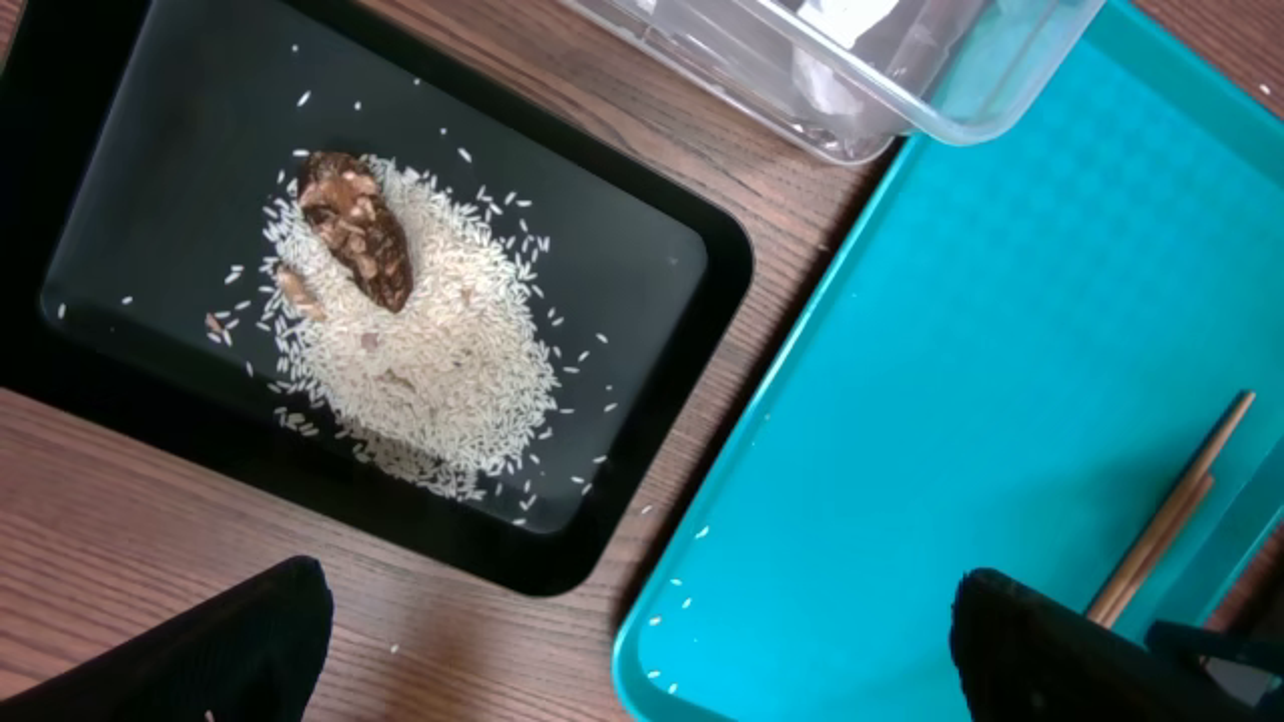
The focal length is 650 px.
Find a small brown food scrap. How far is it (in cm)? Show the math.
Location: (350, 217)
Edges: (315, 153), (400, 308)
Apparent size = √((400 - 315)² + (308 - 153)²) = 177 px
Real size ≈ 7.0 cm
Depth = focal length · real size / apparent size = 650 · 7.0 / 177 = 25.7 cm
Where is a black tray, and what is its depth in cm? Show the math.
Location: (153, 121)
Edges: (251, 482), (426, 49)
Apparent size = √((426 - 251)² + (482 - 49)²) = 467 px
Real size ≈ 20.0 cm
Depth = focal length · real size / apparent size = 650 · 20.0 / 467 = 27.8 cm
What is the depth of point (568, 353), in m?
0.300
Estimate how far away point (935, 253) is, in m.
0.315
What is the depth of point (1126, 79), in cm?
30.5
